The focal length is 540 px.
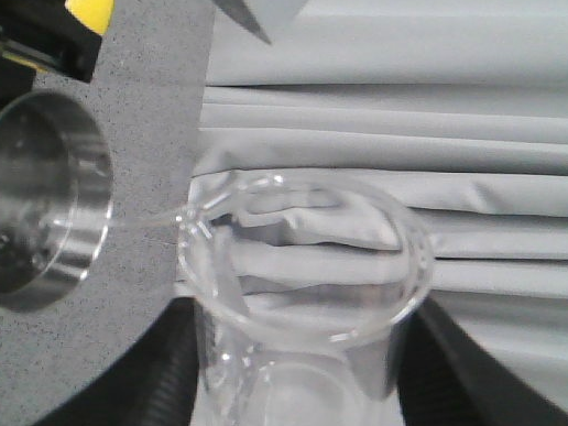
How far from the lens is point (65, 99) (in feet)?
0.347

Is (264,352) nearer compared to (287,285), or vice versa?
(264,352)

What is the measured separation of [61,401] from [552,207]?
51.7cm

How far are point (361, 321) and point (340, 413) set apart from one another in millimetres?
26

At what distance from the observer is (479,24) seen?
61.9 centimetres

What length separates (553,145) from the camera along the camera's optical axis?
58.1 centimetres

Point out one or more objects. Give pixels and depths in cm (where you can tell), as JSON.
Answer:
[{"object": "thin stream", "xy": [142, 226], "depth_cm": 56.5}, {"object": "tilted glass beaker", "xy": [302, 302]}]

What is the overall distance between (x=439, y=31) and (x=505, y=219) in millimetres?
234

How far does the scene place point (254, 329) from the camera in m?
0.092

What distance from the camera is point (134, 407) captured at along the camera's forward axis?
0.077 metres

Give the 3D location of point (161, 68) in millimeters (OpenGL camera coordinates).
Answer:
(-128, 151, -566)

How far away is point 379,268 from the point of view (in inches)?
5.25

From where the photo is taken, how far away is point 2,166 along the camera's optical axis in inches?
4.15

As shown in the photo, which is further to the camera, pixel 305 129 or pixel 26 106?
pixel 305 129

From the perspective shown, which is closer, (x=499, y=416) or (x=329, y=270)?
(x=499, y=416)

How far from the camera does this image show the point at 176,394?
0.098 meters

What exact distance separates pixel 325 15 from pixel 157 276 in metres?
0.375

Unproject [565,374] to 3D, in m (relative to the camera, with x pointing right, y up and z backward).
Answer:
(0.295, -0.169, -0.566)
